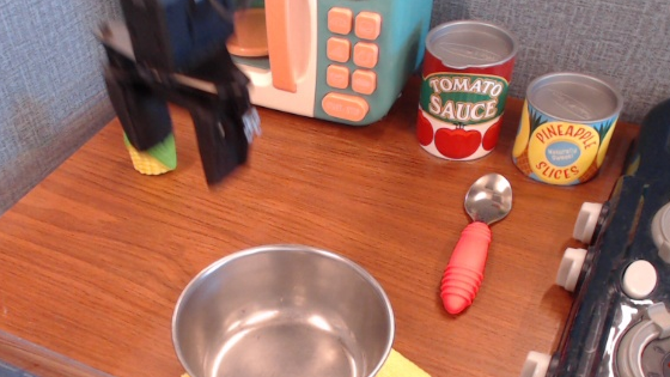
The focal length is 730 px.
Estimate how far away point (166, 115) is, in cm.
41.5
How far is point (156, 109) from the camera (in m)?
0.406
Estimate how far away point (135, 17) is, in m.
0.339
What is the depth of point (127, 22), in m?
0.345
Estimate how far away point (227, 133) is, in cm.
35.8
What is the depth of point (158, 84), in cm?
37.6
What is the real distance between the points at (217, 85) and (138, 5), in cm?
5.0
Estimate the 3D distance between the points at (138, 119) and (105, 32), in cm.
4.7
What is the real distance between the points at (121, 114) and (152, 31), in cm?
7.0
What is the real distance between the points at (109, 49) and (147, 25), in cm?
5.8
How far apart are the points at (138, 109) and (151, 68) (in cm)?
4.8
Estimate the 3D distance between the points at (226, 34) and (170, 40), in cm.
3.9
